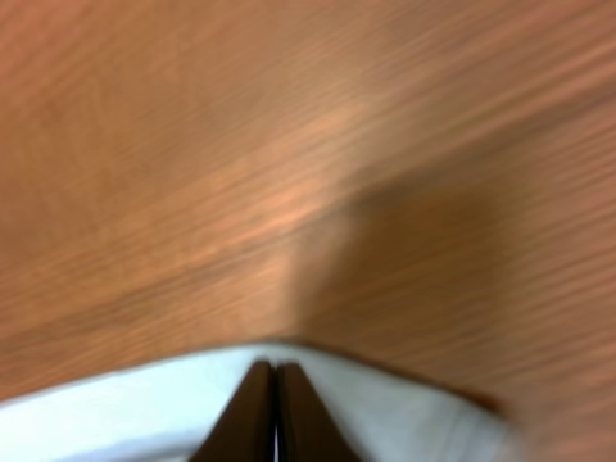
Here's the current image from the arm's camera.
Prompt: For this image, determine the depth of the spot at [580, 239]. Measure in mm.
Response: 136 mm.

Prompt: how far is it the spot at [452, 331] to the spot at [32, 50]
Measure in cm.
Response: 19.7 cm.

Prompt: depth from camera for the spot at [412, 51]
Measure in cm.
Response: 13.9 cm.

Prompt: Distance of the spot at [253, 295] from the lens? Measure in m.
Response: 0.156 m.

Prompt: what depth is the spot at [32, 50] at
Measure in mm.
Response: 162 mm.

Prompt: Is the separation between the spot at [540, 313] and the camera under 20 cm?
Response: Yes.

